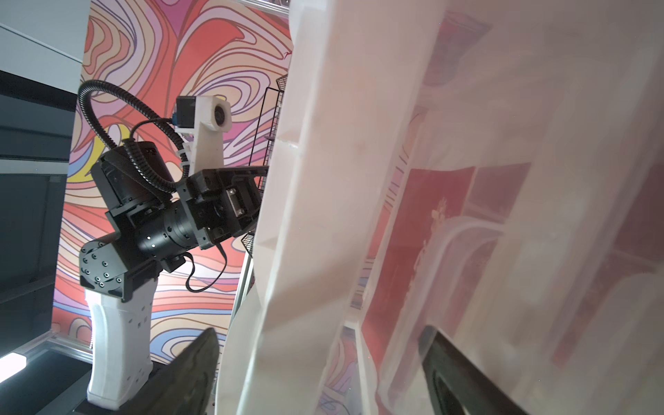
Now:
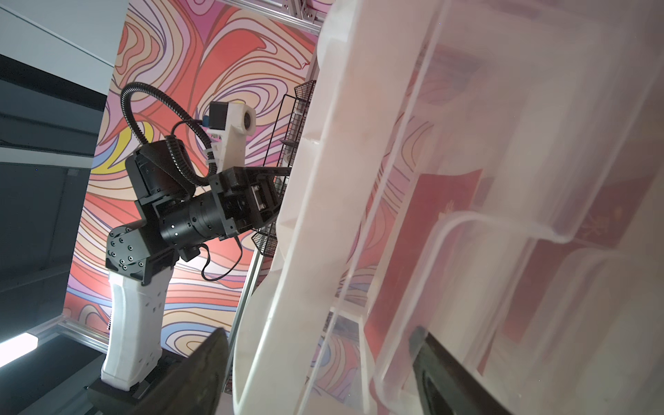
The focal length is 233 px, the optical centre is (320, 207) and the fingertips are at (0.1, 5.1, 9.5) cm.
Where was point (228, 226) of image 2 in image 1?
[200, 237]
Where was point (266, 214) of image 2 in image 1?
[245, 220]
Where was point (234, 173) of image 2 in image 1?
[204, 177]
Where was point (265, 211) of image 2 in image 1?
[243, 217]
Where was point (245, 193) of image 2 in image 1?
[221, 198]
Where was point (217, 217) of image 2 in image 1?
[189, 227]
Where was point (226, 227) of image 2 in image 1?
[198, 238]
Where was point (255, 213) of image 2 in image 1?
[232, 221]
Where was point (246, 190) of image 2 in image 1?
[221, 194]
